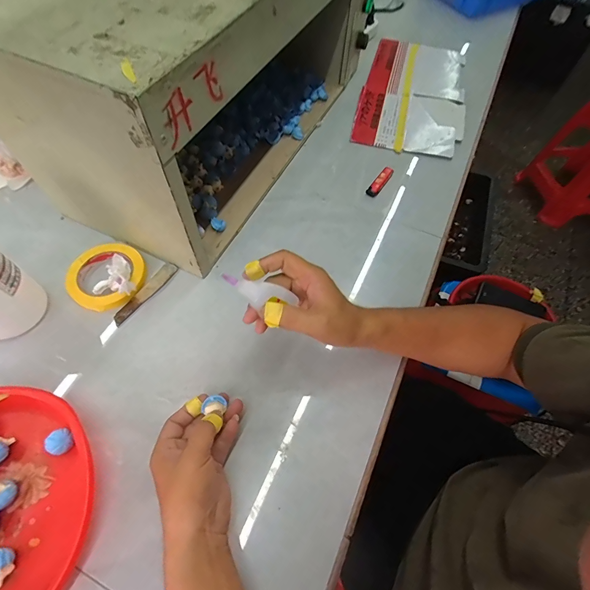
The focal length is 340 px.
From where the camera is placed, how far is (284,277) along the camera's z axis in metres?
0.373

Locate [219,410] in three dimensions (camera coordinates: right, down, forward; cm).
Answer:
(-8.5, 13.0, 38.0)

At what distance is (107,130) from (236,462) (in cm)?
38.8

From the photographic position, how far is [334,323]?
1.131 feet

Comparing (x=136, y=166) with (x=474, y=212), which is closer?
(x=136, y=166)

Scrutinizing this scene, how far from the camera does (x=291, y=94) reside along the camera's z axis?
709 mm

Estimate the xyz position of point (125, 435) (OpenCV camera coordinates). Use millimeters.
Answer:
(-205, 169, 408)

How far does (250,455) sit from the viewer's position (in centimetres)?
41.0

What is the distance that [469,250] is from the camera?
3.387ft

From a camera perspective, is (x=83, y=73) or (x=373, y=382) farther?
(x=373, y=382)

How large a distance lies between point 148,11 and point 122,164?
0.155 m

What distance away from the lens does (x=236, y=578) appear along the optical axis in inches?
12.52

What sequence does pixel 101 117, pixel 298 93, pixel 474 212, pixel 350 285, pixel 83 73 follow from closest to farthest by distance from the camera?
pixel 83 73
pixel 101 117
pixel 350 285
pixel 298 93
pixel 474 212

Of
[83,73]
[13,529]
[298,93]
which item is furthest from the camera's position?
[298,93]

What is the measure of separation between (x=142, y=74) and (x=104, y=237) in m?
0.341

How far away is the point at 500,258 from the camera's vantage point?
55.33 inches

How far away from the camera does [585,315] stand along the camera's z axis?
1295mm

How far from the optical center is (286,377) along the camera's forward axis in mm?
447

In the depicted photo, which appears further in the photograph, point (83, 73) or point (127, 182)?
point (127, 182)

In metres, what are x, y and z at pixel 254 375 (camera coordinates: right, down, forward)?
(-0.054, 0.108, 0.452)

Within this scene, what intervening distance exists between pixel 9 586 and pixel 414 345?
49.2 cm

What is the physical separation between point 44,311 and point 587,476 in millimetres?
636

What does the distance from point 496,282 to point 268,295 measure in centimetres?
69.2
